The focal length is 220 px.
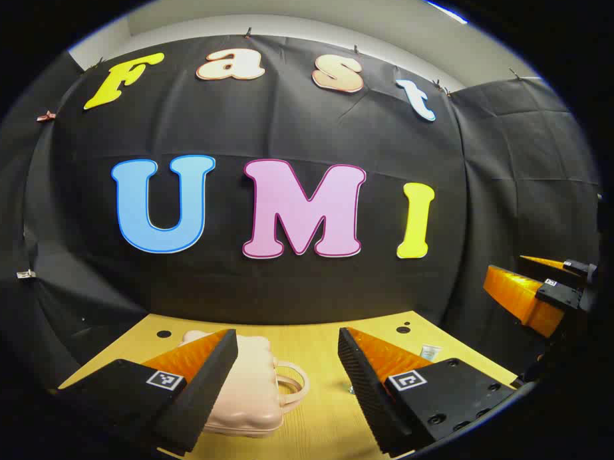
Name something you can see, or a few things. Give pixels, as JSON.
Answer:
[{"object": "small closed pink ribbed suitcase", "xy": [253, 399]}, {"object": "light wooden worktop", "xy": [322, 422]}]

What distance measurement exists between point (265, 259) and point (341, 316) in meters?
0.40

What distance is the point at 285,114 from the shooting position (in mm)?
567

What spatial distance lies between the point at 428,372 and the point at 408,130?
34.30 inches

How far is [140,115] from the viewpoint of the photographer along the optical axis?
43.2cm

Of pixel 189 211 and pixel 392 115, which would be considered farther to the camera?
pixel 392 115

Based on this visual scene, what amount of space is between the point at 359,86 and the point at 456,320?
1.23 metres

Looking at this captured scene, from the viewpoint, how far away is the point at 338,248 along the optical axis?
649mm

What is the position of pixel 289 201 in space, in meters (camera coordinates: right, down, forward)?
(-0.047, -0.091, 0.590)

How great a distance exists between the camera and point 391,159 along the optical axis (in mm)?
665

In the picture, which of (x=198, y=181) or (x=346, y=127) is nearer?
(x=198, y=181)

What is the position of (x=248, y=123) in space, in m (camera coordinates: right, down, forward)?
(-0.166, -0.358, 0.545)

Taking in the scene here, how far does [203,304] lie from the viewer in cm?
63.9

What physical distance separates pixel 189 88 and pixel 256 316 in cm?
93.3

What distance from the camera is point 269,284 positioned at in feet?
2.13

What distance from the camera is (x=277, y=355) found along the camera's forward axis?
54.2cm

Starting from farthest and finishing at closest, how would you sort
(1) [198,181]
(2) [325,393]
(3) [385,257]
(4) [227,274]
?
1. (3) [385,257]
2. (4) [227,274]
3. (1) [198,181]
4. (2) [325,393]

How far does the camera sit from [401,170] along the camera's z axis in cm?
67.9
